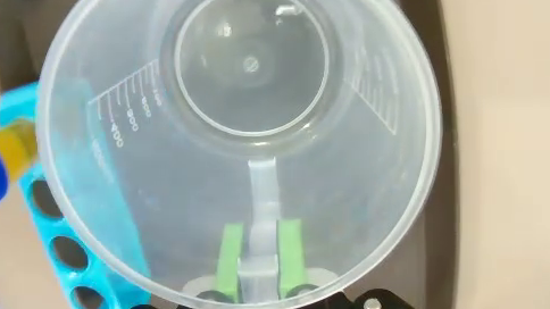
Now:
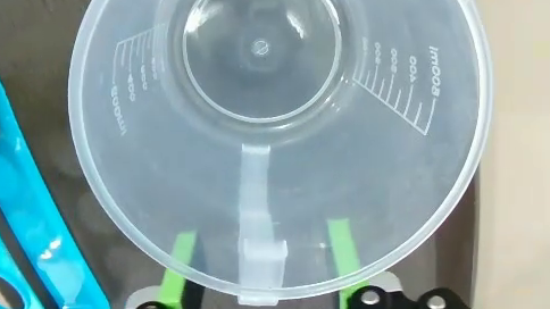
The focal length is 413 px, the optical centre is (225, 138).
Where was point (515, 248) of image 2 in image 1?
[498, 270]
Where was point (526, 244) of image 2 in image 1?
[509, 268]
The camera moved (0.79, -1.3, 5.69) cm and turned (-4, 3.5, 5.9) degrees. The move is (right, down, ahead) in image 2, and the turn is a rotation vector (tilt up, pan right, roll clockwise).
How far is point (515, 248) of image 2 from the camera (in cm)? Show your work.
Match in image 1: (498, 270)
Lens distortion: too large to triangulate
Depth ≈ 23.7 cm
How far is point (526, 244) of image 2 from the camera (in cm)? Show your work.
Match in image 1: (509, 268)
Lens distortion: too large to triangulate
Depth ≈ 23.6 cm
